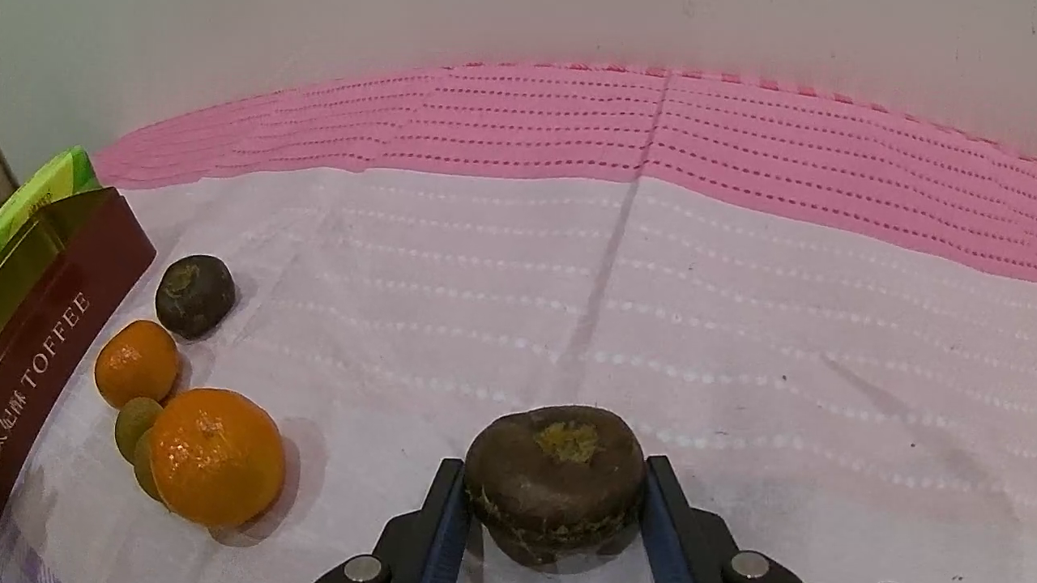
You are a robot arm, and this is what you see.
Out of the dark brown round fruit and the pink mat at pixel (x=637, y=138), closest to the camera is the dark brown round fruit.
